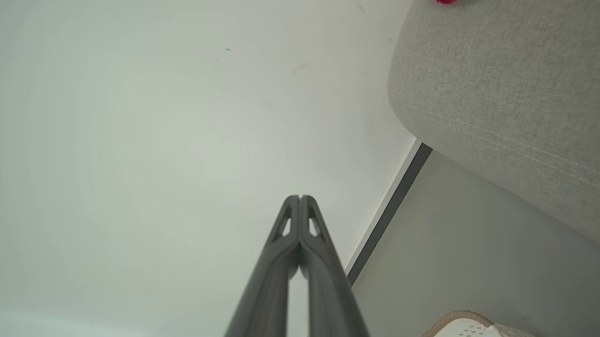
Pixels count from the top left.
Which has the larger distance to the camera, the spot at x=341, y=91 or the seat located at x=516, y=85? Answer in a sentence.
That's the spot at x=341, y=91.
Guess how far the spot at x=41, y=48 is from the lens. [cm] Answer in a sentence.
I'd estimate 52.6 centimetres.
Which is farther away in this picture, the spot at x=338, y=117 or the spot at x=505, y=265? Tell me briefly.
Looks like the spot at x=338, y=117.
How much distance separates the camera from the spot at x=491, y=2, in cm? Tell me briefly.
Maybe 20.4 centimetres.
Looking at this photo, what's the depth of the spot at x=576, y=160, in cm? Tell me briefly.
14.5 centimetres or so.
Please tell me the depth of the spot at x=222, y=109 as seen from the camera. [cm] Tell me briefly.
About 61.6 centimetres.
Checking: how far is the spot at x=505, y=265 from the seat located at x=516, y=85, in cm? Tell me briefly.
Just about 42.9 centimetres.
